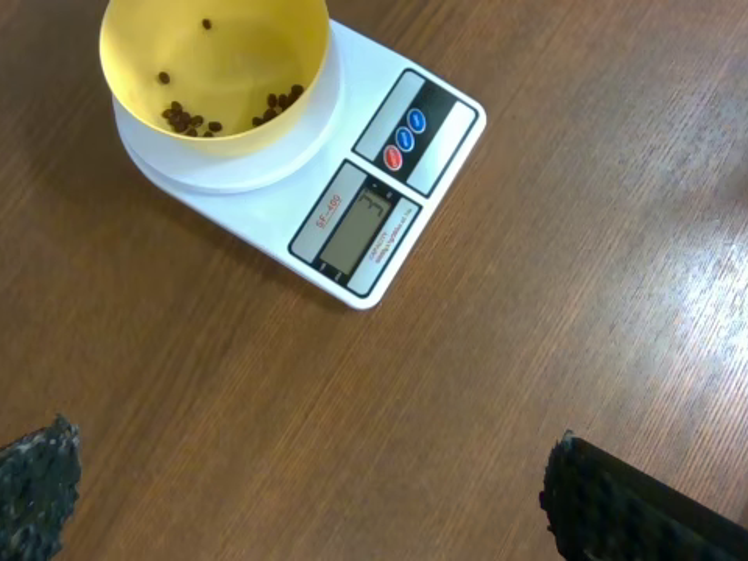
Is the scale seen at (398, 186) beyond where the jaws end up after a 0.1 metres advance along their pointing direction? Answer yes or no. Answer: yes
In this wrist-cam shot, is the scale seen at (398, 186) on the left or the right side of the fingers? Answer: right
